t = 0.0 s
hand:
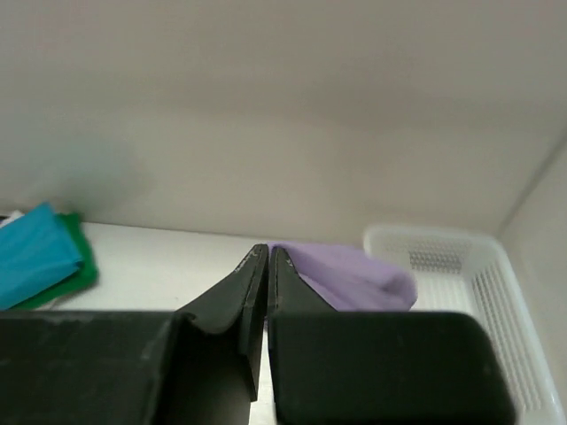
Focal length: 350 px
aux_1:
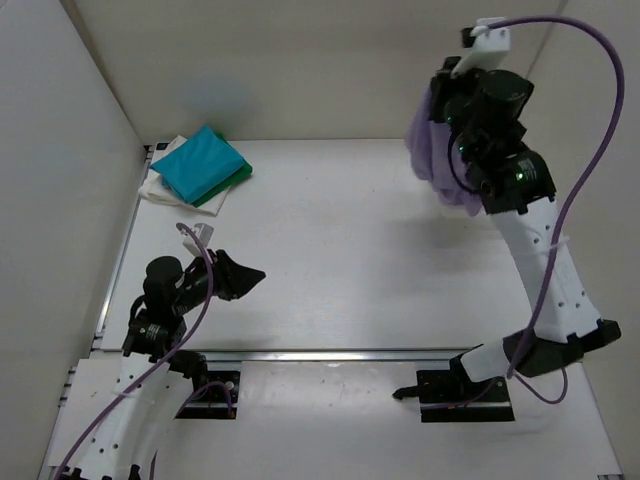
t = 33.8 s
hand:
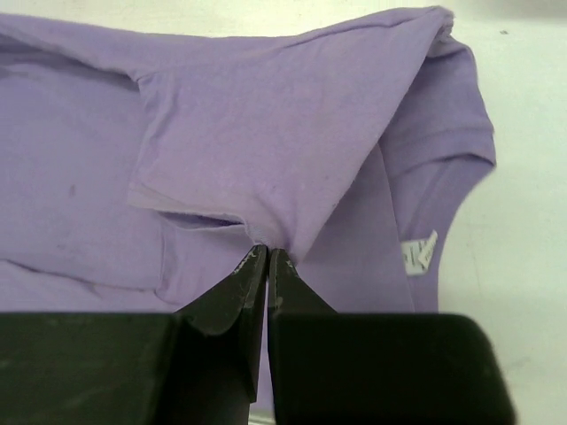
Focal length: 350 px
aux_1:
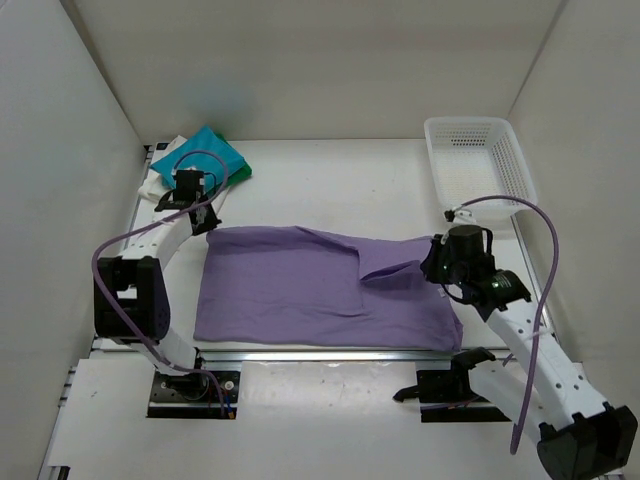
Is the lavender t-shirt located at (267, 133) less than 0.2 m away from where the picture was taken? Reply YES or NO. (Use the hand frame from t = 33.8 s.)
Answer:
NO
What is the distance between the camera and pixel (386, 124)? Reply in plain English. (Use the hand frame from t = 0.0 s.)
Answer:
Somewhere near 0.545 m.
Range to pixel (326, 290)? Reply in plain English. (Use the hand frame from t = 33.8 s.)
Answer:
Pixel (326, 290) sits about 0.282 m away.
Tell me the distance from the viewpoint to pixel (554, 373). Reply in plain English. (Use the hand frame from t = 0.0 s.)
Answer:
It's roughly 0.500 m from the lens.
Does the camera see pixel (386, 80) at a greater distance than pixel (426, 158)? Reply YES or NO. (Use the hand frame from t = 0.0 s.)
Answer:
NO
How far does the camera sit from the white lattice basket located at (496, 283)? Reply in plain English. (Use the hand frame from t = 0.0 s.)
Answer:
Close to 0.641 m.
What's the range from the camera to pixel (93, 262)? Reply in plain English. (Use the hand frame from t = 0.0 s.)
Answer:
Pixel (93, 262) sits about 0.737 m away.
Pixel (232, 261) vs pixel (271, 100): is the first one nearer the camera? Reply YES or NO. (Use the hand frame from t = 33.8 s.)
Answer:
NO
